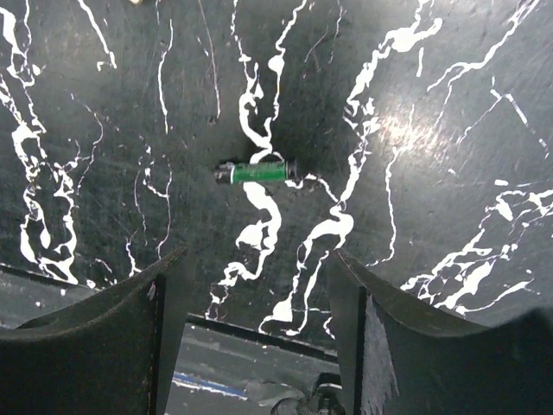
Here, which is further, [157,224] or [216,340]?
[216,340]

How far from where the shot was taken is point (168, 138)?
0.199m

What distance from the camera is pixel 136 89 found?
0.188m

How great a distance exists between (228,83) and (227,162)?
0.040 m

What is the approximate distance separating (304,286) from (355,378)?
0.461 ft

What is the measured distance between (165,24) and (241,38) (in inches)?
1.40

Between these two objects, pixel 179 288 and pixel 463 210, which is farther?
pixel 463 210

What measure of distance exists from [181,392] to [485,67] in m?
0.310

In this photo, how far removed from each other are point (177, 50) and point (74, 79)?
58 mm

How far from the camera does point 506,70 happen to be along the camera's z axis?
0.161m

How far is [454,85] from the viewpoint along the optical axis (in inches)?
6.57

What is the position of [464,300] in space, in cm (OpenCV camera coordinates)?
(11.4, 5.6, 22.5)

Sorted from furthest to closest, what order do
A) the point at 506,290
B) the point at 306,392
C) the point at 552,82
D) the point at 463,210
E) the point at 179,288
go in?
the point at 306,392
the point at 506,290
the point at 463,210
the point at 552,82
the point at 179,288

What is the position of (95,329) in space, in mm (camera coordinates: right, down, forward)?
(-33, 23, 69)

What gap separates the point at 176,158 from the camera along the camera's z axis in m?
0.204

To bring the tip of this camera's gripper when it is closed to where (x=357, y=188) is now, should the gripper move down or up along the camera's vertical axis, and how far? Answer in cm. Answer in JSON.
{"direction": "up", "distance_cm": 2.9}

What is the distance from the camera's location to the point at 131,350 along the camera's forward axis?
83 mm

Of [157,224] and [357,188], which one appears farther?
[157,224]

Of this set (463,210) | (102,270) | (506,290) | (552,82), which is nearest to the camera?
(552,82)

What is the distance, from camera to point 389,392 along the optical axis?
6.9cm

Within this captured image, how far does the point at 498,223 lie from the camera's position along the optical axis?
19.7 centimetres

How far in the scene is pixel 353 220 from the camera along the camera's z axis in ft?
0.682

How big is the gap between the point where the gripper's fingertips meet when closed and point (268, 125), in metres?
0.071

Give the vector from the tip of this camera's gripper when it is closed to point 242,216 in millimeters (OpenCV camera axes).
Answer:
(-12, -14, 67)

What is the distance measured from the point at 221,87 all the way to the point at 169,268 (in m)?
0.101

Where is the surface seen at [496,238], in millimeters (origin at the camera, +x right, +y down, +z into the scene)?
(119, 17, 201)

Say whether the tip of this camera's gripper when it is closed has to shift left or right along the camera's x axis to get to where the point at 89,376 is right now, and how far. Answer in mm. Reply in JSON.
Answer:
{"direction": "left", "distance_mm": 25}
